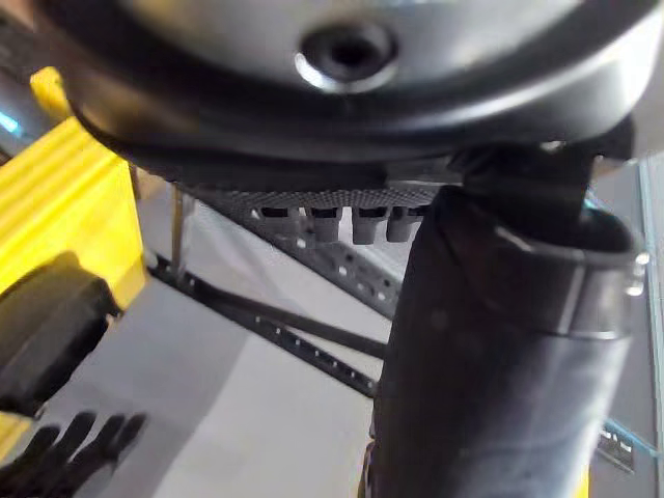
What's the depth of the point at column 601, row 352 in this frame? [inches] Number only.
1.7
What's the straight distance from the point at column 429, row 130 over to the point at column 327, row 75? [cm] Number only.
1.8
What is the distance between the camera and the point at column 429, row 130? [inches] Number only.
1.9
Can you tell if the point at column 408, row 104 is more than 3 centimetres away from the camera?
yes
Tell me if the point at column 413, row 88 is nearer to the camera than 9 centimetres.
yes
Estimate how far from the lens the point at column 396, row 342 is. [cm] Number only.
7.1
